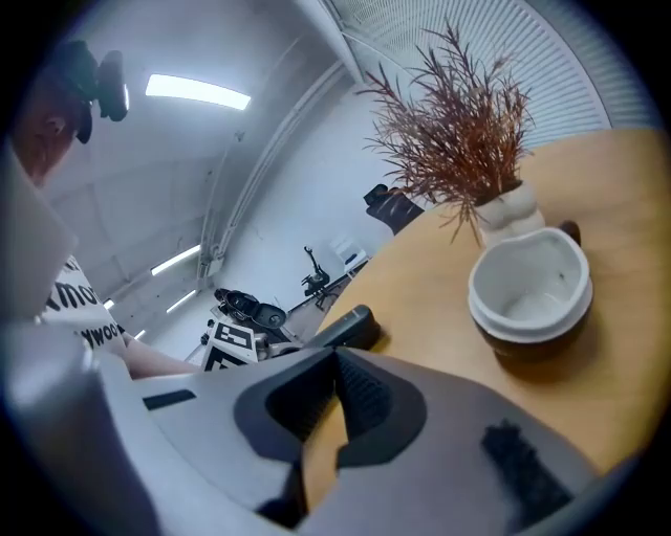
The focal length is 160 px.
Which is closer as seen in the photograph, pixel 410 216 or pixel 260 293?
pixel 410 216

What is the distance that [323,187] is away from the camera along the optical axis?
2688 mm

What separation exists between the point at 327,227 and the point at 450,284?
2.96 meters

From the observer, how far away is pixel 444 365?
13.4 cm

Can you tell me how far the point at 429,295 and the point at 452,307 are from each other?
5.5 centimetres

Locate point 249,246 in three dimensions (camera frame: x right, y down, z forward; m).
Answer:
(-2.432, -0.615, 3.986)

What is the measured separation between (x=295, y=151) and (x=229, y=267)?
429.5cm

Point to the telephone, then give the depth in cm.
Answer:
[348, 328], 23.0 cm

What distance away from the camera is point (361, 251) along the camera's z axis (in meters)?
2.37

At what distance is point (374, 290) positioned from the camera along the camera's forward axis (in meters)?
0.41

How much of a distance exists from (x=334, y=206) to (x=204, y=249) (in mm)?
3709

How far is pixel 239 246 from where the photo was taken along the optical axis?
13.556ft

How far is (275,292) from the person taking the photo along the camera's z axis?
4.43 meters

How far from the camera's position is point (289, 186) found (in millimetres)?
2883

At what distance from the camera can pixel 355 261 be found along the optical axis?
2.27 m

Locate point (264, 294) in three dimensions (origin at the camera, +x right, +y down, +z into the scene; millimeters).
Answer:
(-2290, 823, 4680)

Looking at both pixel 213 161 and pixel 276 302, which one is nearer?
pixel 213 161

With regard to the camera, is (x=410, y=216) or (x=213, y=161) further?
(x=213, y=161)
